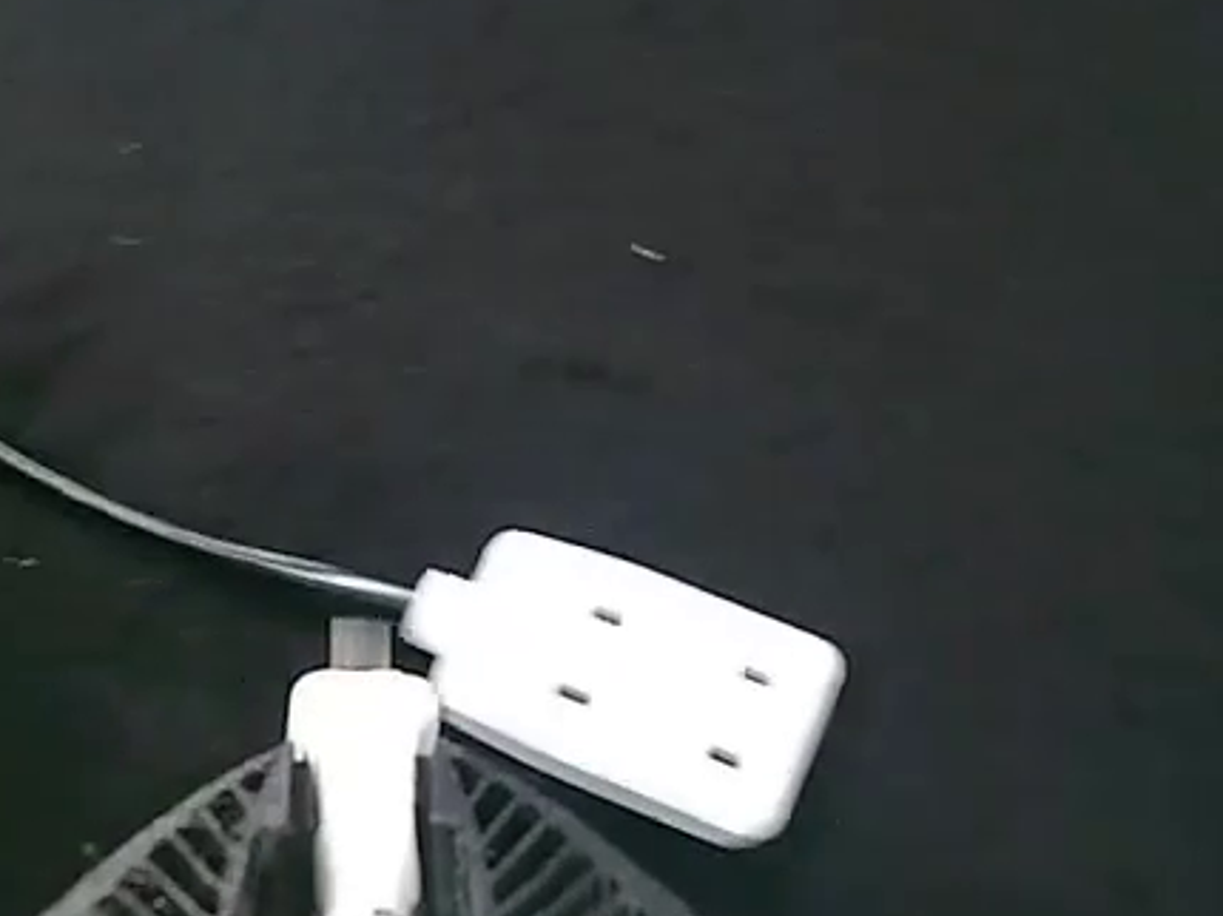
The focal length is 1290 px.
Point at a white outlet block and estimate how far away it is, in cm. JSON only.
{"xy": [644, 684], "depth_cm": 17.1}
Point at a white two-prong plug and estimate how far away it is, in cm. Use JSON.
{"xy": [356, 823], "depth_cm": 12.1}
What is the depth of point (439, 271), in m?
0.21
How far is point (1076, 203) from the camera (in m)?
0.21
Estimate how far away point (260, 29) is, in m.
0.22
